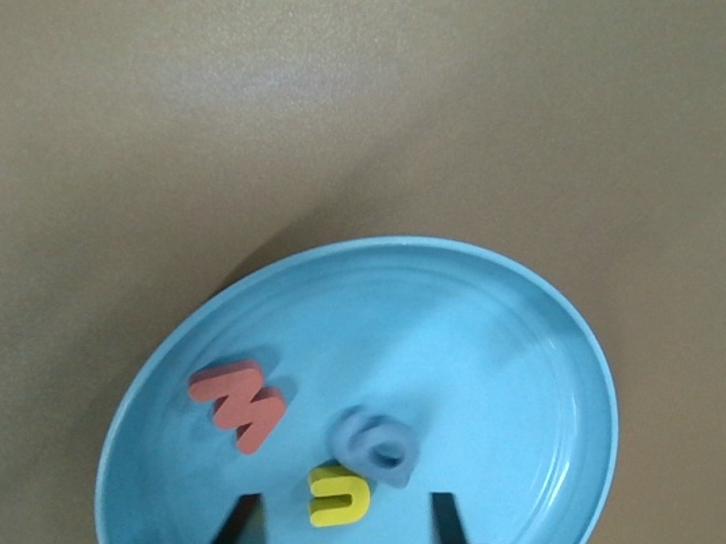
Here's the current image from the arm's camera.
For a two-finger grasp, how wide is the red letter at <239, 404>? Reply in plain English.
Measured across, the red letter at <239, 404> comes to 3.2 centimeters.
Exceeds 1 centimeter in width: the yellow letter at <339, 497>? (yes/no)
yes
How much is the distance from the greyish-blue letter at <375, 443> to the sky blue plate at <529, 350>? Reply in plain English.
The distance separating the greyish-blue letter at <375, 443> and the sky blue plate is roughly 7.1 centimeters.
